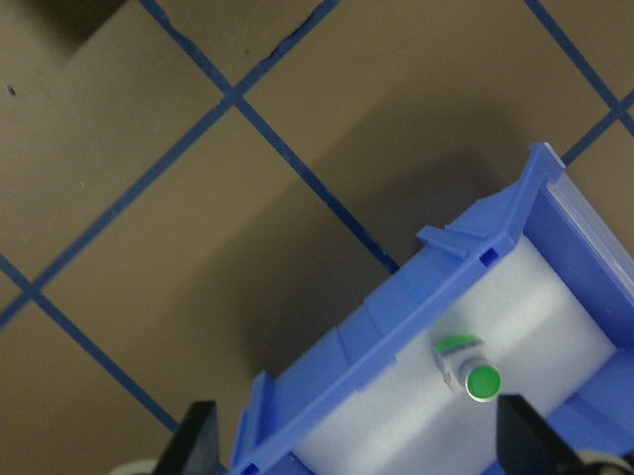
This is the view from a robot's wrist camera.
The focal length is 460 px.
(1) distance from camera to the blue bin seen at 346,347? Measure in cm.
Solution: 31.9 cm.
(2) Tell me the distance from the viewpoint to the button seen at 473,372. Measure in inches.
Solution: 14.2 in.
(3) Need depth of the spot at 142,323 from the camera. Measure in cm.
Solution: 39.2 cm.
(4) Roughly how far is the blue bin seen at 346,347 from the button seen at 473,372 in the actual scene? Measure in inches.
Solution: 4.5 in.
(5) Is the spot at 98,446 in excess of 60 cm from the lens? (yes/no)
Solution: No.
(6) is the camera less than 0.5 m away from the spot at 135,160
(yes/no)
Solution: Yes.
